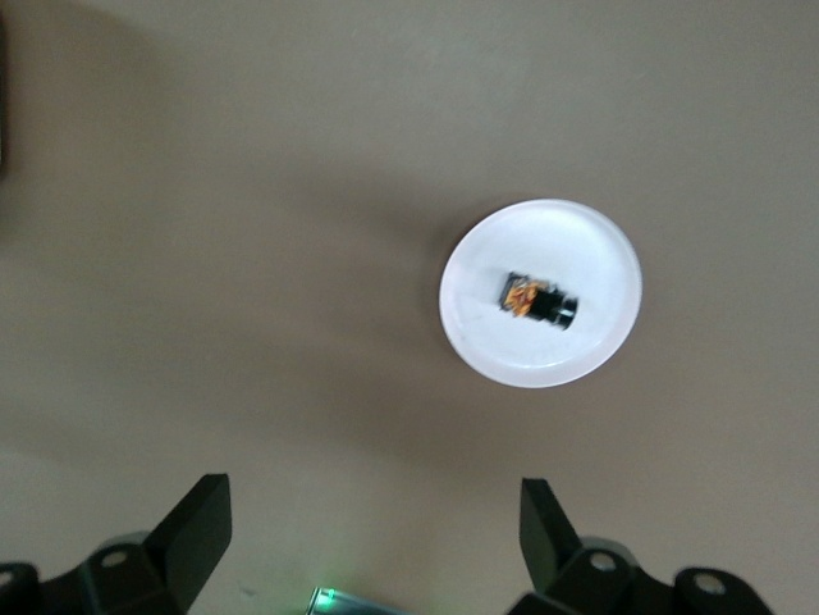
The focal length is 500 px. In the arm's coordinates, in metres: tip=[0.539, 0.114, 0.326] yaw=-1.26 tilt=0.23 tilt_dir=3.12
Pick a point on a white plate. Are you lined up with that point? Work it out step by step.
White plate: at (561, 242)
Going straight down, the gripper lands at: (422, 260)
Gap right in the image ≈ 0.127 m
Gap up in the image ≈ 0.019 m
Image right, in the arm's axes = (cos(yaw), sin(yaw)) = (cos(-1.26), sin(-1.26)) = (0.306, -0.952)
Image up, in the arm's axes = (-sin(yaw), cos(yaw)) = (0.952, 0.306)
Move = gap right × image right + gap up × image up = 0.127 × (0.306, -0.952) + 0.019 × (0.952, 0.306) = (0.057, -0.115) m
Target = tip + move = (0.539, 0.114) + (0.057, -0.115) = (0.596, -0.001) m
Distance to move = √(0.057² + (-0.115)²) = 0.128 m
Lined up (within 0.02 m)? 0.128 ≥ 0.02, so no
